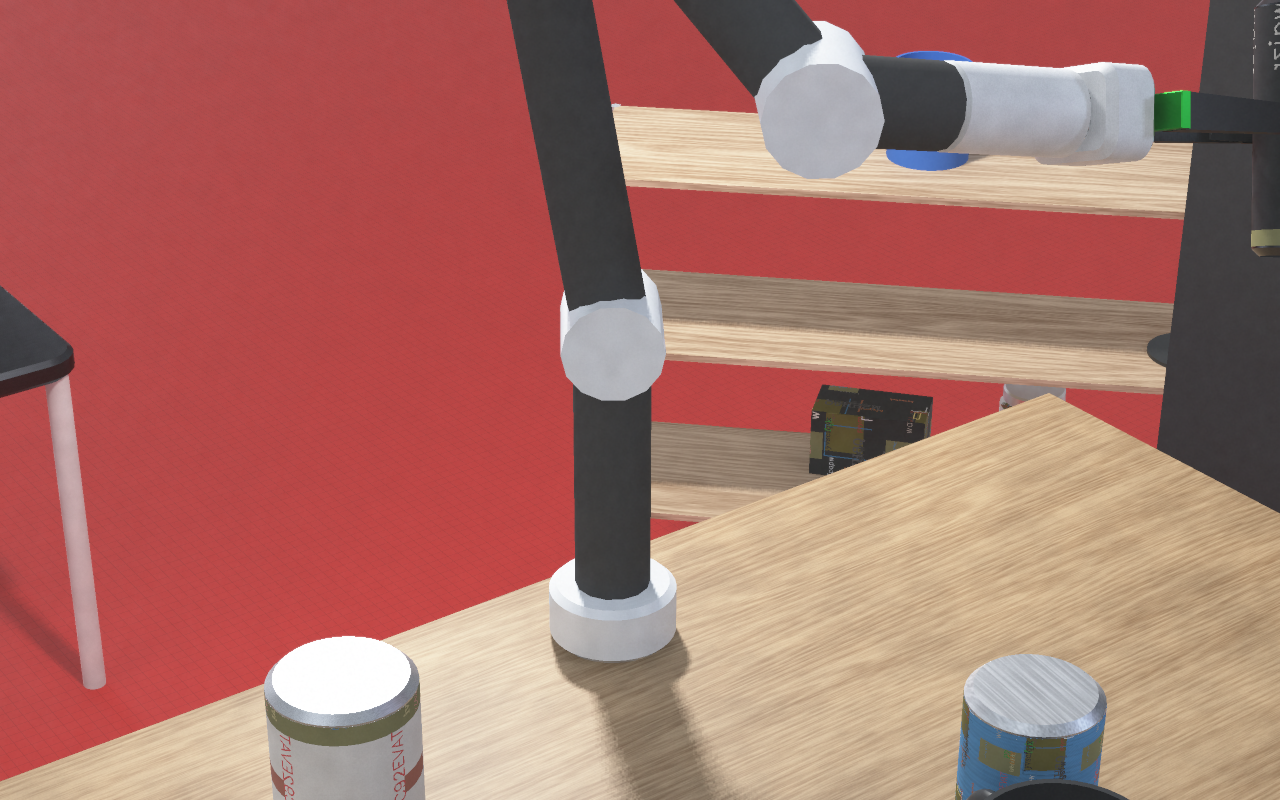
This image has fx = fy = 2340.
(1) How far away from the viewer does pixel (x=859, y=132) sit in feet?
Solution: approx. 3 ft
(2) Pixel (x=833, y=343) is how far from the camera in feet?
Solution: approx. 8 ft
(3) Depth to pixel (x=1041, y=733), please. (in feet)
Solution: approx. 3 ft
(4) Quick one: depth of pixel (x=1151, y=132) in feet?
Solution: approx. 4 ft
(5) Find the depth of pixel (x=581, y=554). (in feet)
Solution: approx. 4 ft
